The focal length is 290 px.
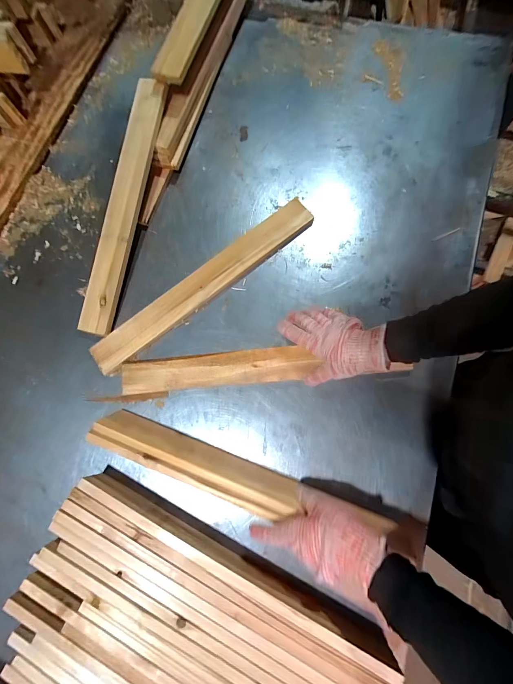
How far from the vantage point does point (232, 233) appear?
624mm

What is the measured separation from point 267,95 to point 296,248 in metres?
0.40

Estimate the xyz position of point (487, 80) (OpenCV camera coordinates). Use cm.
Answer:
(50.8, -57.5, 64.4)

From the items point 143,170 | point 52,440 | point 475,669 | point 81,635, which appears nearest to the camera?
point 475,669

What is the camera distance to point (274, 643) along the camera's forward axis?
1.248 ft

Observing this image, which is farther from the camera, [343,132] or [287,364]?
[343,132]

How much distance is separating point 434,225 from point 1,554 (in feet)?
3.16

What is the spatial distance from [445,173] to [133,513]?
847mm

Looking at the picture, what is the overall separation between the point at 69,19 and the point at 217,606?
1.29m

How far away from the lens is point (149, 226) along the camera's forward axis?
608 mm

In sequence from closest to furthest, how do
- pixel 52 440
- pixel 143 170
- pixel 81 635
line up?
pixel 81 635
pixel 52 440
pixel 143 170

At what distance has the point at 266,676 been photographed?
0.37 metres

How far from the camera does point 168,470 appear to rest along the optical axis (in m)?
0.43

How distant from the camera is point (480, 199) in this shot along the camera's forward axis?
1.884 ft

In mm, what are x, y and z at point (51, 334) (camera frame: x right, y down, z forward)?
(-387, -13, 553)

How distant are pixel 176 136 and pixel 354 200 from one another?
0.39 m

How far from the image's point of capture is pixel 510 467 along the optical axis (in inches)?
7.62

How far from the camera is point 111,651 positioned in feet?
1.27

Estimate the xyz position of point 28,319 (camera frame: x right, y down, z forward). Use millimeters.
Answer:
(-434, -43, 559)

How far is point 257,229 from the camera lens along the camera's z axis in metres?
0.58

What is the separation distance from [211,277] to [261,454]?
1.084 ft

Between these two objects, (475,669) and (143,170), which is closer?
(475,669)

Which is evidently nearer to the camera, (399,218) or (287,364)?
(287,364)
